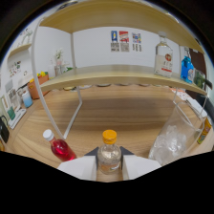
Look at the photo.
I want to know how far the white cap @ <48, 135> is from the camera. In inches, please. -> I'd estimate 3.9in.
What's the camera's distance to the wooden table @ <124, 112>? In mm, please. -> 298mm, roughly.
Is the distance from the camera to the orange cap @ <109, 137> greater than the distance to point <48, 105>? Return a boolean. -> false
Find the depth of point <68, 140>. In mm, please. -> I'd say 204mm.
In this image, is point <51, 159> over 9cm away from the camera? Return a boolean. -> true
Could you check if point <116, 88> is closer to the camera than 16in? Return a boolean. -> false
